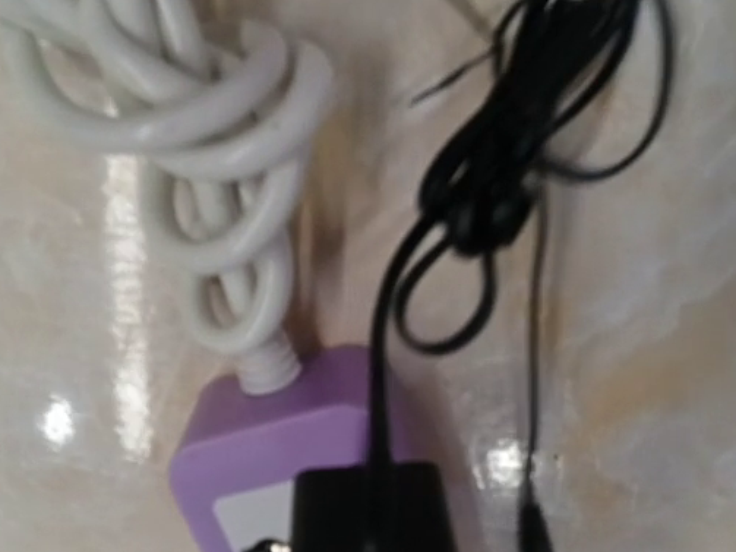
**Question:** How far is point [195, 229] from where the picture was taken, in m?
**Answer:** 0.159

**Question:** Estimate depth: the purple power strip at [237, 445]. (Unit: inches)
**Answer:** 5.9

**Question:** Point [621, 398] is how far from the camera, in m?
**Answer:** 0.177

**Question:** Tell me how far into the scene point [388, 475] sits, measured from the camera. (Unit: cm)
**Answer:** 11.2

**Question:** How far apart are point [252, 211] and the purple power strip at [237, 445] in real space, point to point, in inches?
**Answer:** 2.0

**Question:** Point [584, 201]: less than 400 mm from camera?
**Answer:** yep

